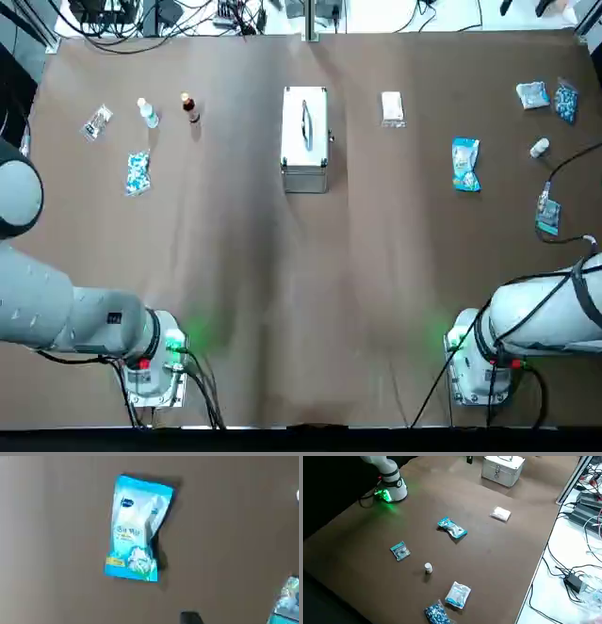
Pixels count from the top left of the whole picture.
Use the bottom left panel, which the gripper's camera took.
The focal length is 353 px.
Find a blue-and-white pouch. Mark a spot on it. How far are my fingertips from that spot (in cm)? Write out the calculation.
Where the fingertips would meet: pixel (81, 617), depth ≈ 15.6 cm
Blue-and-white pouch: pixel (137, 528), depth ≈ 58.9 cm
Ahead = object depth − fingertip depth = 58.9 − 15.6 = 43.3 cm
Right of the fingertips ≈ 7.1 cm
Down from the fingertips ≈ 0.3 cm
Total distance = √(ahead² + right² + down²) = √(43.3² + 7.1² + 0.3²) = 43.9 cm
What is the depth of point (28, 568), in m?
0.621
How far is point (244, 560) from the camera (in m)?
0.608
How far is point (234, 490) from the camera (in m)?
0.588
